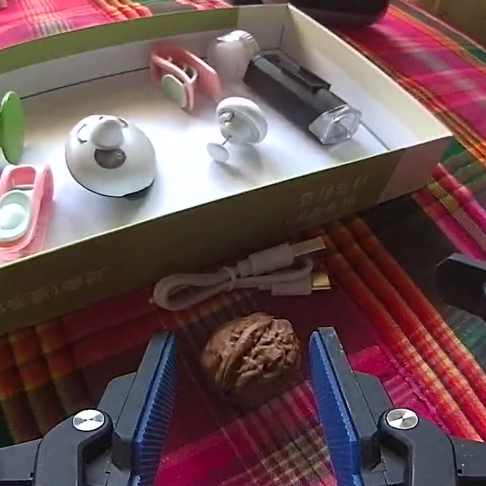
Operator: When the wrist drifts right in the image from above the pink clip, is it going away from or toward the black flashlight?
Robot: toward
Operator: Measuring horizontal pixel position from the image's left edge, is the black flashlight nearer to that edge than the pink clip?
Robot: no
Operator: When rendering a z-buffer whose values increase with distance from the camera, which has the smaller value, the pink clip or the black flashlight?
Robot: the pink clip
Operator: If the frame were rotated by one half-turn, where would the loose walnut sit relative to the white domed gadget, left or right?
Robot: left
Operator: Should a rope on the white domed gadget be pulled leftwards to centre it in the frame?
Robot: no
